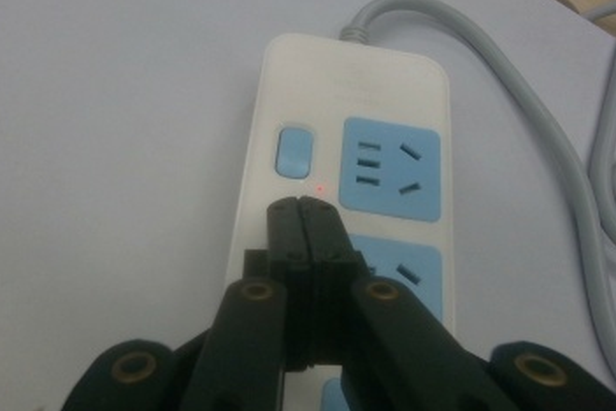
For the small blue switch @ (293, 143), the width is 0.012 meters.
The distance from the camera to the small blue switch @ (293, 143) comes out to 0.131 meters.
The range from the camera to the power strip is 0.133 meters.
